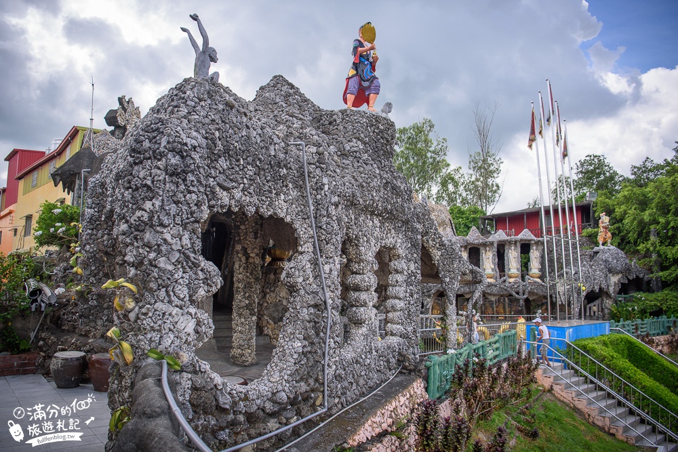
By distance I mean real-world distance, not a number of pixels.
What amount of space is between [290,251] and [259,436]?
10.6 feet

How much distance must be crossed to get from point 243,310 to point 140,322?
3.95 meters

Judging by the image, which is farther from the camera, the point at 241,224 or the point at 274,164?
the point at 241,224

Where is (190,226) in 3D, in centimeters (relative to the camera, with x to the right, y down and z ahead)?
(-135, 1, 428)

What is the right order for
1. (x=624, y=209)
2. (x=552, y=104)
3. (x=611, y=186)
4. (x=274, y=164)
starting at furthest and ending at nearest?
(x=611, y=186)
(x=624, y=209)
(x=552, y=104)
(x=274, y=164)

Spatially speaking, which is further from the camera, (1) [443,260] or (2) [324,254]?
(1) [443,260]

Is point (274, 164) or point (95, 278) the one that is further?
point (95, 278)

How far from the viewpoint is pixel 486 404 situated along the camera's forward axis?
916 cm

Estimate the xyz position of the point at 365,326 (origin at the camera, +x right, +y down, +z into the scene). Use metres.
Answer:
(0.40, 1.55, 7.27)

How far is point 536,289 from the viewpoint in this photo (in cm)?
2522

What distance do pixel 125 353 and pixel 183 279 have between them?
74 cm

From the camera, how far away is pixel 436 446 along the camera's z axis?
559 centimetres

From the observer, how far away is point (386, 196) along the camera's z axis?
8008mm

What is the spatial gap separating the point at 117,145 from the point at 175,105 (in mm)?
3591

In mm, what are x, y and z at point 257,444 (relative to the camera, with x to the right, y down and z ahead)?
(-842, 2250, 4871)

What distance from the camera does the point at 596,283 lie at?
2362cm

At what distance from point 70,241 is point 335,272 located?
797 centimetres

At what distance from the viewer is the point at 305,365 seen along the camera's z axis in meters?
5.55

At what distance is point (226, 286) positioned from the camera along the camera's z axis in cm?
1120

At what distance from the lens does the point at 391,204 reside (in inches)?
320

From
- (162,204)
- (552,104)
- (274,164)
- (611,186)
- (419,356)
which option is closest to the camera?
(162,204)

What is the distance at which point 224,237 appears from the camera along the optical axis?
1123cm

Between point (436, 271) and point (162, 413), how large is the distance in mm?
8733
